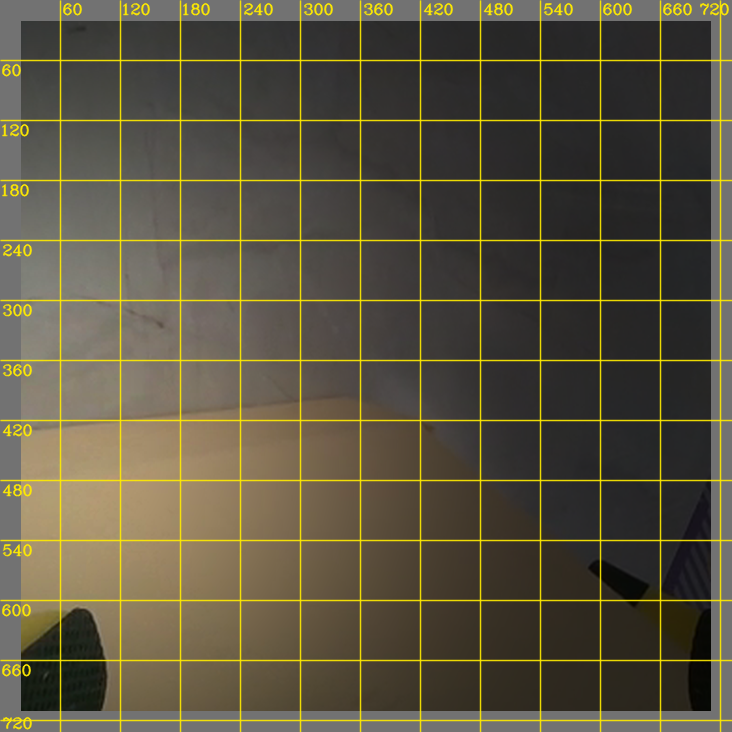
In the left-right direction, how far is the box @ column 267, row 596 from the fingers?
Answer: Left by 2.5 centimeters.
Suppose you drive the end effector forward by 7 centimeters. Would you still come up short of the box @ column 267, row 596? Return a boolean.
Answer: False
